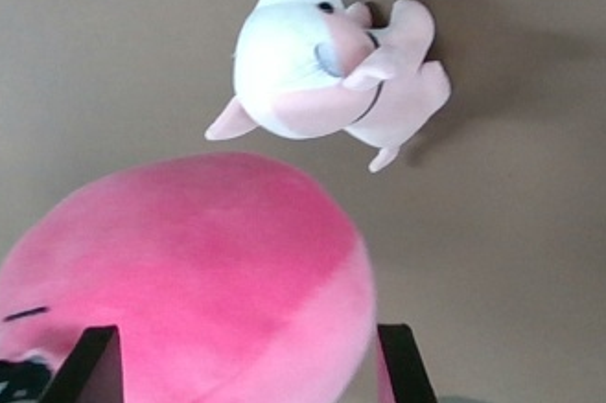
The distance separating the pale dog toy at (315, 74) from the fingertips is 12 inches.
